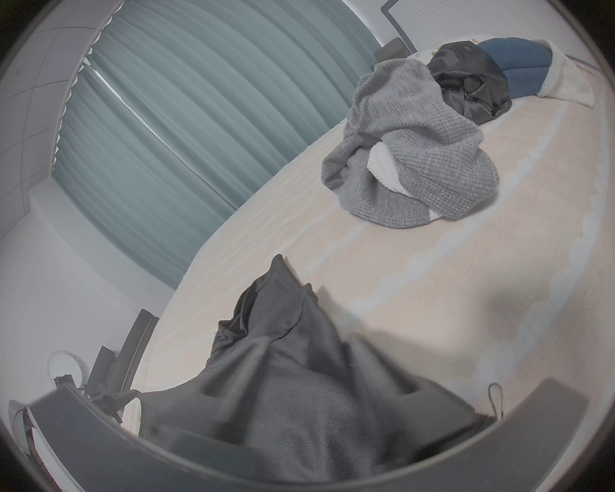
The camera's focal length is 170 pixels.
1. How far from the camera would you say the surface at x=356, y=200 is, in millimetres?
172 mm or so.
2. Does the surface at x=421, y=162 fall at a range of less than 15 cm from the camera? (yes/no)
yes
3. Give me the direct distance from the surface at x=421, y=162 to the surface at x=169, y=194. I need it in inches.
Looks like 71.6 in.
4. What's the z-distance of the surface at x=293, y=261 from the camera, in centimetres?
About 21.7 cm from the camera.
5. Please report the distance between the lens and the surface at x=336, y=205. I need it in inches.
I'd estimate 9.3 in.
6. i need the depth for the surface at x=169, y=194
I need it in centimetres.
Its depth is about 127.6 cm.
